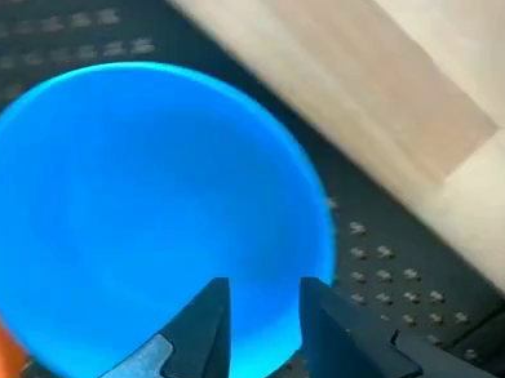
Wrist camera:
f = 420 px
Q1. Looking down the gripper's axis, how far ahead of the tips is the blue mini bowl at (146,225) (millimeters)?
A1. ~65 mm.

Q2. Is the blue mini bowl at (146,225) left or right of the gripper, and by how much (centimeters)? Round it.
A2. Left: 5 cm.

